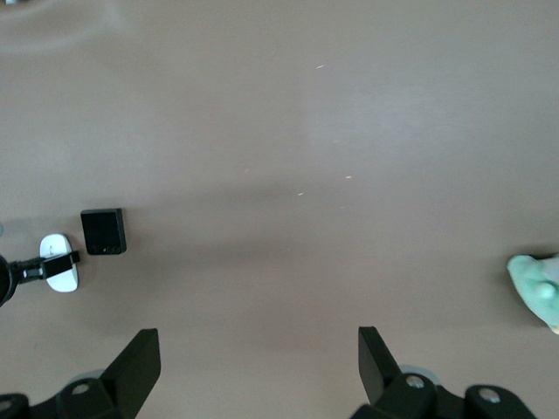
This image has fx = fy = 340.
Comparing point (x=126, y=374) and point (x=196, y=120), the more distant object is point (x=196, y=120).
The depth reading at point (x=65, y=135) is 60 cm.
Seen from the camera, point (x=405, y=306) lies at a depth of 57 cm.
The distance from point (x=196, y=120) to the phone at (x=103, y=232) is 27 cm.
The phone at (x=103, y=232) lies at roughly 61 cm from the camera.
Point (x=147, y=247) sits 62 cm from the camera.
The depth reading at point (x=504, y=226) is 53 cm.
